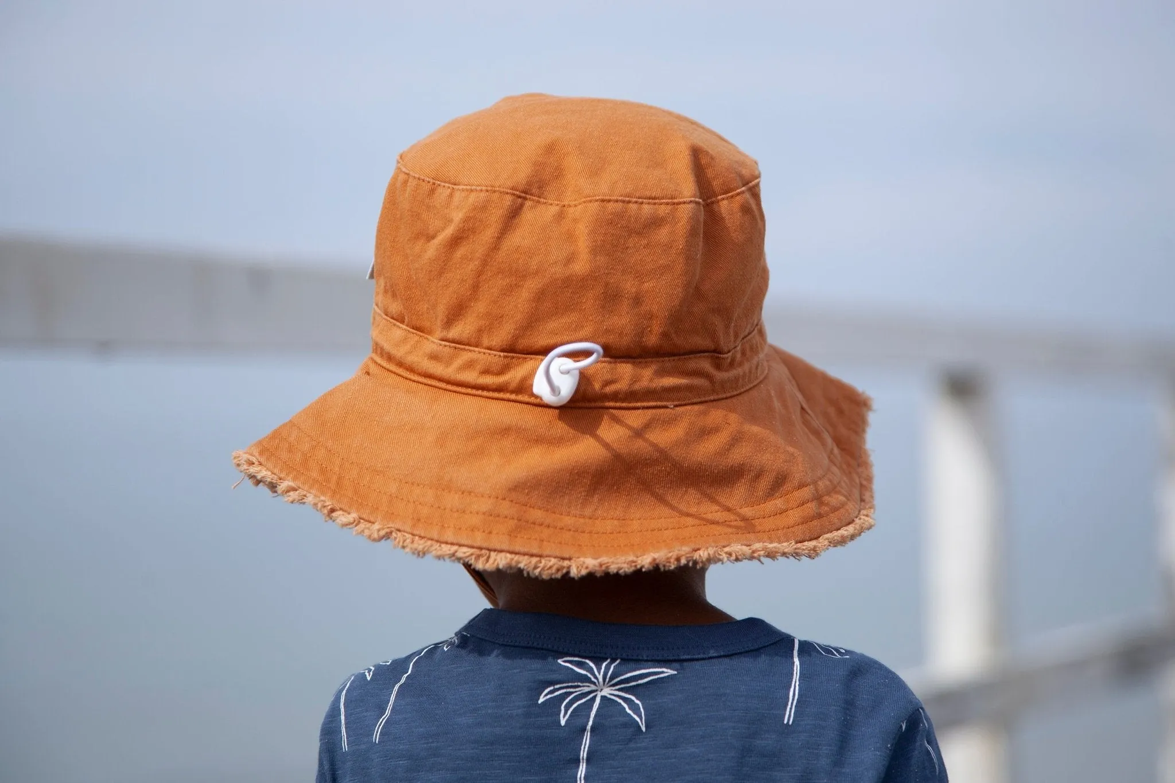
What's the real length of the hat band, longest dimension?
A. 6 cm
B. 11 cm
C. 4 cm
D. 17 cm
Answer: D
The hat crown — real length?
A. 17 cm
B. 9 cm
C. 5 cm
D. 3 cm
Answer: A
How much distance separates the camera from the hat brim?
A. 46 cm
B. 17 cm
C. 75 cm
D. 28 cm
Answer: C
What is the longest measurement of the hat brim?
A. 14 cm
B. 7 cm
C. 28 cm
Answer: C
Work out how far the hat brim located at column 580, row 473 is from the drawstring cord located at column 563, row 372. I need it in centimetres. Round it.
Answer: 4 cm
